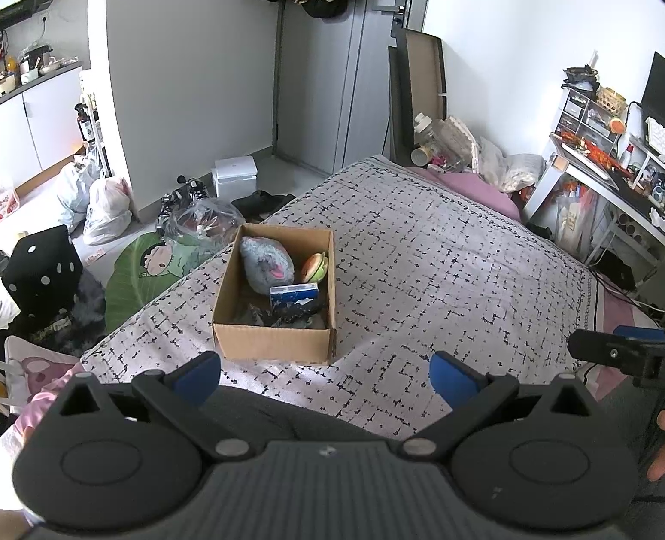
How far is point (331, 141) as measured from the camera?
1564 millimetres

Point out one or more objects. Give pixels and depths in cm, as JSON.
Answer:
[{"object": "cardboard box", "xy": [275, 340], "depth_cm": 37.7}, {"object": "grey plush", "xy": [266, 264], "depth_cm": 47.3}, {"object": "burger toy", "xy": [315, 268], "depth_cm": 49.3}, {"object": "bed", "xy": [437, 266], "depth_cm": 60.5}]

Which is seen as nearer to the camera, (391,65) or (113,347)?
(113,347)

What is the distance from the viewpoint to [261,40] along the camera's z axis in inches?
50.31

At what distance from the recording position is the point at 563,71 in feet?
2.41

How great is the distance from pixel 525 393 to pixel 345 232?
58.3 centimetres

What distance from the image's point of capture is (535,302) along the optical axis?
1.787 feet

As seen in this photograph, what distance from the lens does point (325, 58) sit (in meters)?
1.30

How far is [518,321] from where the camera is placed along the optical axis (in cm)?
50.9

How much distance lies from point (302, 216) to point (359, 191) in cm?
17.3

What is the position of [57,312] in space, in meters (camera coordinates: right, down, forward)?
(-1.014, 0.149, 0.847)

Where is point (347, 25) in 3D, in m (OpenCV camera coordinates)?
(0.071, -1.099, 1.126)

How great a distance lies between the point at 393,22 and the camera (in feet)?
3.29

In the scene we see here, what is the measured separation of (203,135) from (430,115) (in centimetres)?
103.1

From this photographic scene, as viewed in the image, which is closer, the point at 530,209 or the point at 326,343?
the point at 326,343

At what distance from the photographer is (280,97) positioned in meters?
1.58

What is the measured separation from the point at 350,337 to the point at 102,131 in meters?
1.40

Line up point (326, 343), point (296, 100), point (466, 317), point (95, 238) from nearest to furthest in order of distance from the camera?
point (326, 343) → point (466, 317) → point (95, 238) → point (296, 100)
